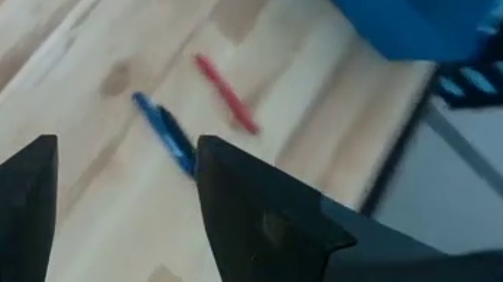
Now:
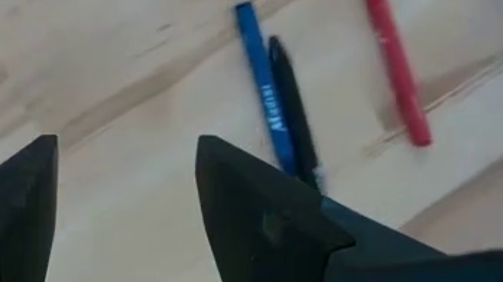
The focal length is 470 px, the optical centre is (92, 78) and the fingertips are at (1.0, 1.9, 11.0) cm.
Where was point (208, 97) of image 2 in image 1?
[134, 155]
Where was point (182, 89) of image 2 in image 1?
[119, 156]
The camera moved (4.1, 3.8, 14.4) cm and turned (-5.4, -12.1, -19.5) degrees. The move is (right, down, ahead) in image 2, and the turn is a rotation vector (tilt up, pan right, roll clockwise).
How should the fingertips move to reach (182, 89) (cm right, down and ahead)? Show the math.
Same point in image 1: (119, 156)
Lens distortion: small
Without the rotation = (119, 156) rotated by (5.4, 12.1, 19.5) degrees = (197, 135)
Parallax in y = 135 - 89 = 46 px
Pixels from centre = 135 - 78 = 57 px
Depth = (focal length × move down - pixels from centre × move ahead) / parallax = (470 × 3.8 - 57 × 14.4) / 46 = (1786 - 820.8) / 46 = 965.2 / 46 = 21.0 cm
Right of the camera = (x - centre x) × depth / focal length = (182 - 92) × 21.0 / 470 = 4.0 cm
Down from the camera = (y - centre y) × depth / focal length = (89 - 78) × 21.0 / 470 = 0.5 cm
From the fingertips = (right, down, depth) - fingertips = (4.0, 0.5, 21.0) - (1.0, 1.9, 11.0) = (3.0, -1.4, 10.0) cm
Is that point where the fingertips would close? no
